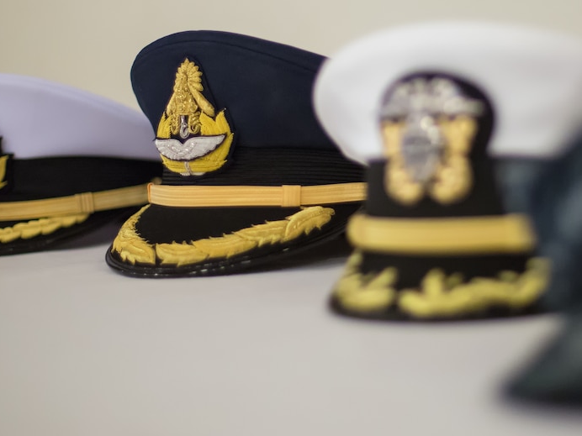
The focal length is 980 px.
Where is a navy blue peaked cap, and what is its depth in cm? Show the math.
Location: (235, 161)
Edge pixels: (229, 33), (240, 269)
Size in pixels = sqrt((240 - 229)^2 + (269 - 33)^2) = 236 px
Physical size: about 14.6 cm
Depth = focal length * physical size / size in pixels = 980 * 14.6 / 236 = 60.6 cm
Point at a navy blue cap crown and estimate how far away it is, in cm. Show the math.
Location: (239, 85)
Edge pixels: (139, 54), (334, 145)
Size in pixels = sqrt((334 - 139)^2 + (145 - 54)^2) = 215 px
Physical size: about 13.4 cm
Depth = focal length * physical size / size in pixels = 980 * 13.4 / 215 = 61.1 cm
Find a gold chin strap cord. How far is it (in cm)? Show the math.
Location: (256, 195)
Edge pixels: (148, 196), (365, 193)
Size in pixels = sqrt((365 - 148)^2 + (196 - 193)^2) = 217 px
Physical size: about 13.4 cm
Depth = focal length * physical size / size in pixels = 980 * 13.4 / 217 = 60.5 cm
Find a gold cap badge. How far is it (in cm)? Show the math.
Location: (193, 128)
Edge pixels: (185, 60), (197, 174)
Size in pixels = sqrt((197 - 185)^2 + (174 - 60)^2) = 115 px
Physical size: about 7.1 cm
Depth = focal length * physical size / size in pixels = 980 * 7.1 / 115 = 60.5 cm
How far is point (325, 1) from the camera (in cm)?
81.3
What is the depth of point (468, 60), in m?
0.438
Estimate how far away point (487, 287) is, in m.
0.443
